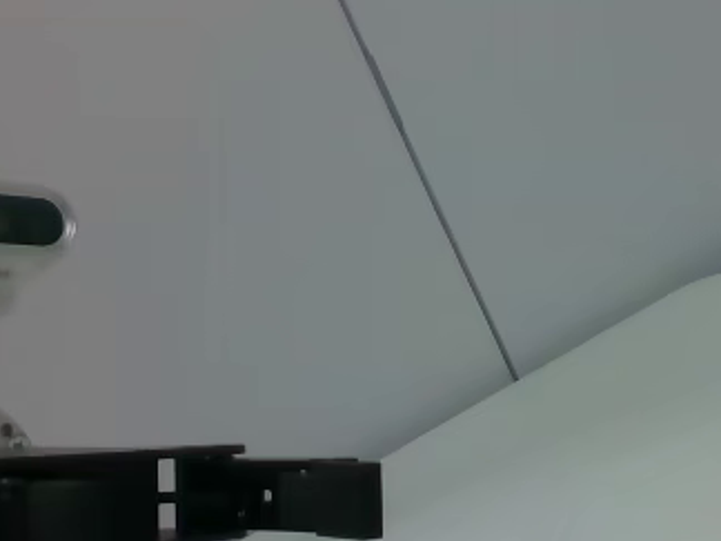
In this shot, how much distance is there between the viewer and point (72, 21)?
841 mm

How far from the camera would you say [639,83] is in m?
0.939

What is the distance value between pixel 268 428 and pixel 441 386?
0.122 metres

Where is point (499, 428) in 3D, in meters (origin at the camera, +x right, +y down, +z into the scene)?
(0.086, 0.098, 0.828)

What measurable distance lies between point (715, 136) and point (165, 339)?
41.2 centimetres

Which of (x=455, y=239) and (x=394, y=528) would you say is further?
(x=455, y=239)

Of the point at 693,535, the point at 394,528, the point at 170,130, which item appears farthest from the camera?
the point at 170,130

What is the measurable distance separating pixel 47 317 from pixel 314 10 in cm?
25.5

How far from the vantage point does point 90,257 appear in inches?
33.67

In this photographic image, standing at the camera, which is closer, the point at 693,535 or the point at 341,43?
the point at 693,535

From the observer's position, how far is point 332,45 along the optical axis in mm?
884

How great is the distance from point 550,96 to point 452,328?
6.80 inches

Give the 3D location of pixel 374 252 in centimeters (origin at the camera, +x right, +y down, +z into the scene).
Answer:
(1.0, -1.2, 90.4)

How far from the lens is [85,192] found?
85.1 cm

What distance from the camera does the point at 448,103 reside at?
0.908 metres

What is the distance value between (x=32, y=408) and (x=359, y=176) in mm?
252

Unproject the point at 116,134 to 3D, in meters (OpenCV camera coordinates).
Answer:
(-0.148, -0.083, 0.854)

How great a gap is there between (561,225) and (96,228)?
0.312 metres

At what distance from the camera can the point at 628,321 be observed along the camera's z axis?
91.7cm

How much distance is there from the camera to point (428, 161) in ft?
2.978

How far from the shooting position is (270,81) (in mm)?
875

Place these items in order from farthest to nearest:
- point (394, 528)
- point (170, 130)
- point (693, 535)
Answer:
point (170, 130) → point (394, 528) → point (693, 535)
